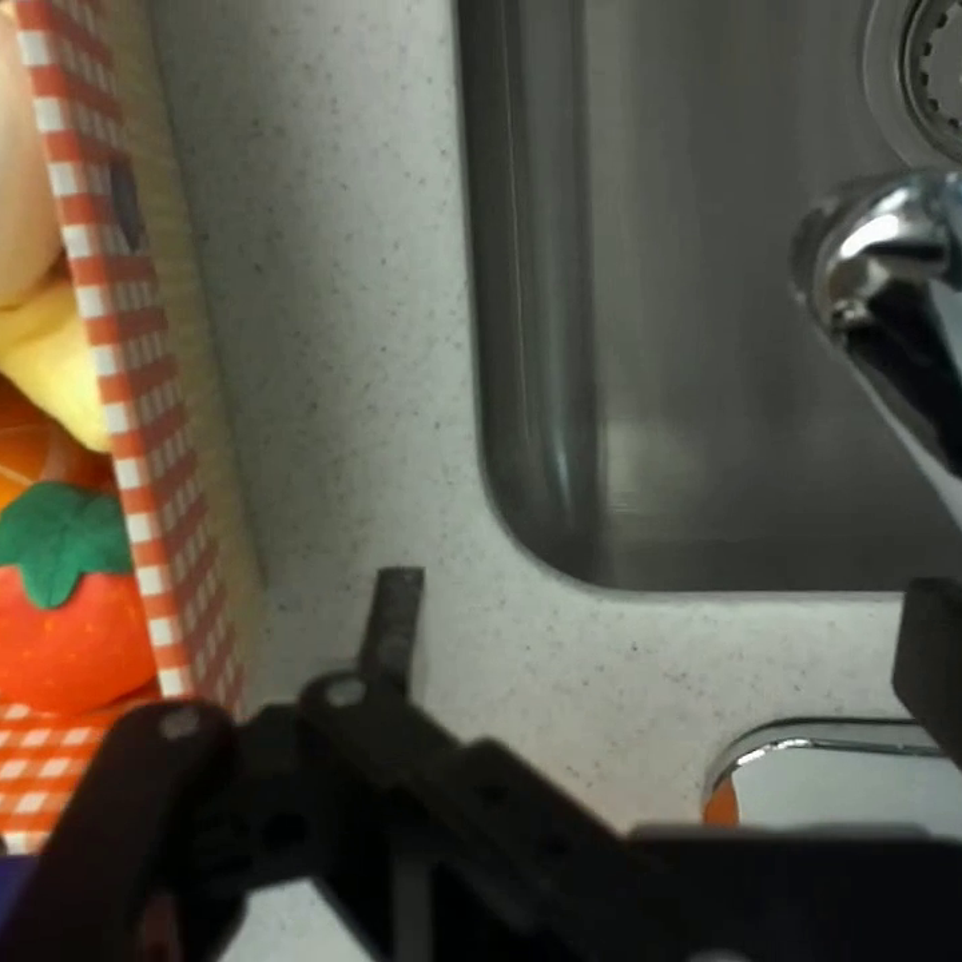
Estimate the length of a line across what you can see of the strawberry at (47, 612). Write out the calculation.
Physical span ≈ 5.2 cm
Opposite edges: (21, 493), (69, 713)
Span in pixels = √((69 - 21)² + (713 - 493)²) = 225 px
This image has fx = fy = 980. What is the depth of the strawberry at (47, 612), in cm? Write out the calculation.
Depth = focal length · physical span / span in pixels = 980 · 5.2 / 225 = 22.6 cm
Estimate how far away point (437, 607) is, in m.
0.288
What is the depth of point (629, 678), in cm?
28.4
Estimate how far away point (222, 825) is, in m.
0.110
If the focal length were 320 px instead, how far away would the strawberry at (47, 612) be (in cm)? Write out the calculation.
Depth = focal length · physical span / span in pixels = 320 · 5.2 / 225 = 7.4 cm
